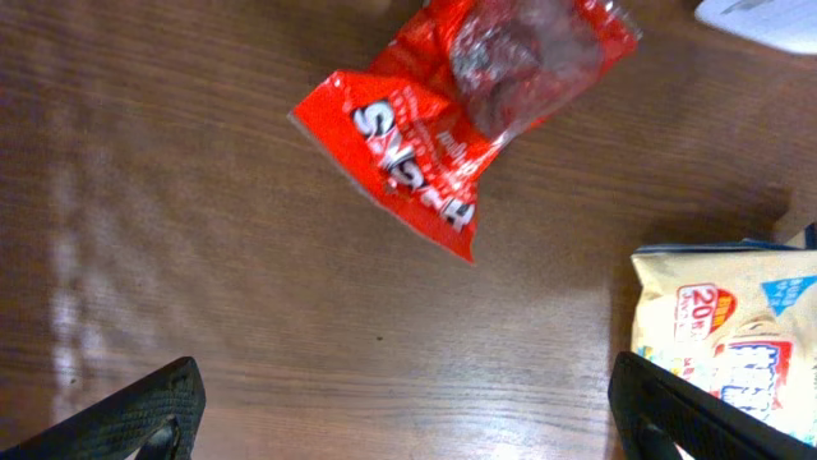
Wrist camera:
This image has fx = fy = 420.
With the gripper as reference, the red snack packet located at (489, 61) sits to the right.
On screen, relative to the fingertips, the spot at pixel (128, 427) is lower.
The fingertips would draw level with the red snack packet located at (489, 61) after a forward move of 0.136 metres.
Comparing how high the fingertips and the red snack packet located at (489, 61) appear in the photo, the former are lower.
